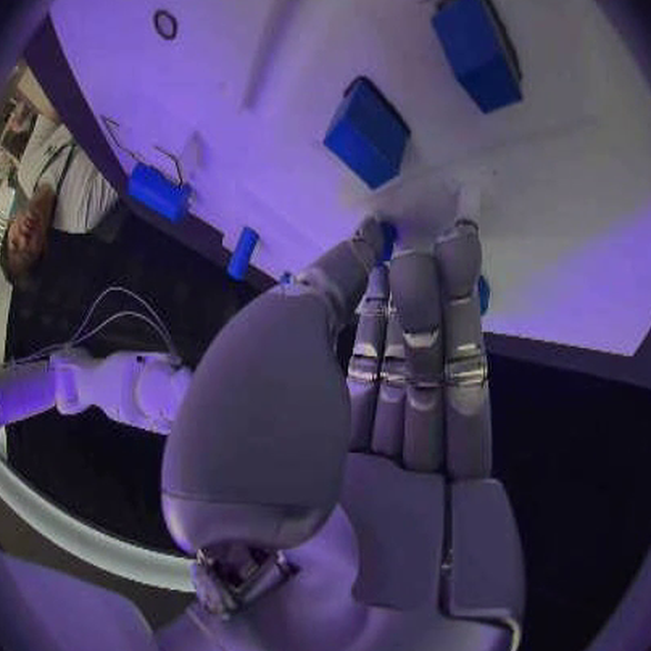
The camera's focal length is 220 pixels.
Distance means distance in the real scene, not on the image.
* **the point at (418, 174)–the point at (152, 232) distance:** 65.4 centimeters
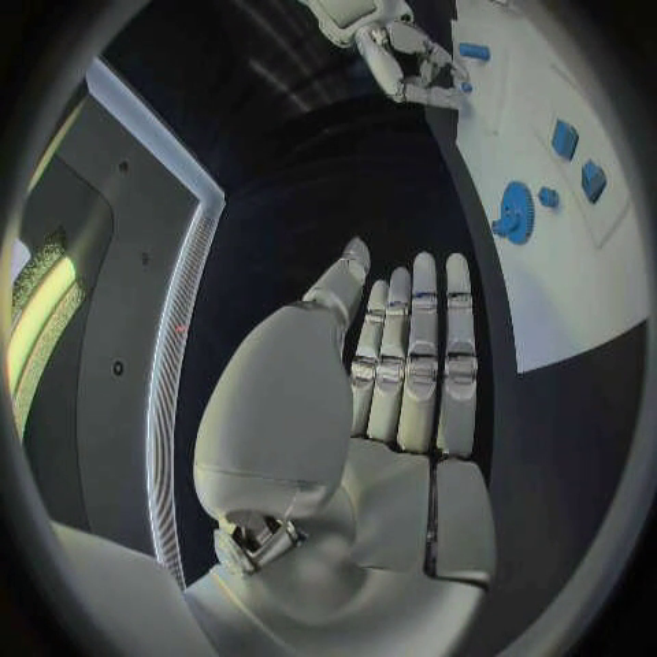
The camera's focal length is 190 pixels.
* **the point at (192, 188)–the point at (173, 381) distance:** 129.2 centimeters
